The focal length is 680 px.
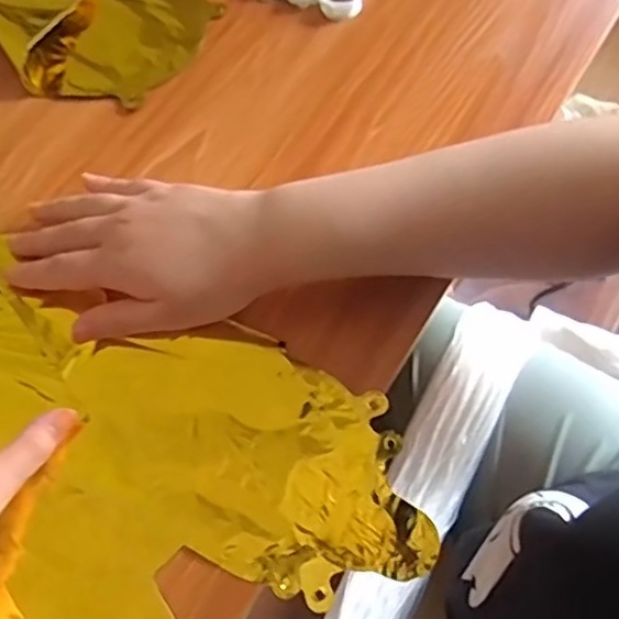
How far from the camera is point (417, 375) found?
0.634 metres

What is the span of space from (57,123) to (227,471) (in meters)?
0.274

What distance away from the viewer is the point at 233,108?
0.479m

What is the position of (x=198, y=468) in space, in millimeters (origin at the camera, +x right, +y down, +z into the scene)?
(-62, 89, 370)

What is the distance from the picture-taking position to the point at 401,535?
0.367 m

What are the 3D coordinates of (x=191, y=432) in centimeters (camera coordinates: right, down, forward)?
(-6.7, 7.0, 37.8)

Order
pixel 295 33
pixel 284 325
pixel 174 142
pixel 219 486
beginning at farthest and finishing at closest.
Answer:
pixel 295 33, pixel 174 142, pixel 284 325, pixel 219 486

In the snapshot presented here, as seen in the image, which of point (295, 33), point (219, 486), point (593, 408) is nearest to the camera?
point (219, 486)

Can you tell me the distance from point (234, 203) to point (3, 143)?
0.201 metres

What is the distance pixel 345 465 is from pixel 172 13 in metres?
0.366

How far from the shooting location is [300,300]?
15.89 inches

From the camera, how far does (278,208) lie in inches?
14.58

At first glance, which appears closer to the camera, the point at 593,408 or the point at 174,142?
the point at 174,142

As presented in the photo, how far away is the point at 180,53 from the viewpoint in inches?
19.71

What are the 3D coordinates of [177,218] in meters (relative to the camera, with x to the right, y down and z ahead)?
(-0.073, -0.050, 0.373)

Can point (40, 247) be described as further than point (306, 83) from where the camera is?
No

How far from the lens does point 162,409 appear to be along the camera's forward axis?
1.259 feet

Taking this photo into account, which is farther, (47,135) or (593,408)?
(593,408)

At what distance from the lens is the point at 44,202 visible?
418mm

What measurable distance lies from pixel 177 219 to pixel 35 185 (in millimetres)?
138

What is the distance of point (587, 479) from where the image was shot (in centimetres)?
53.1

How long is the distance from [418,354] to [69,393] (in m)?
0.346

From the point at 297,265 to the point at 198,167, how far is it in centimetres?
13.4
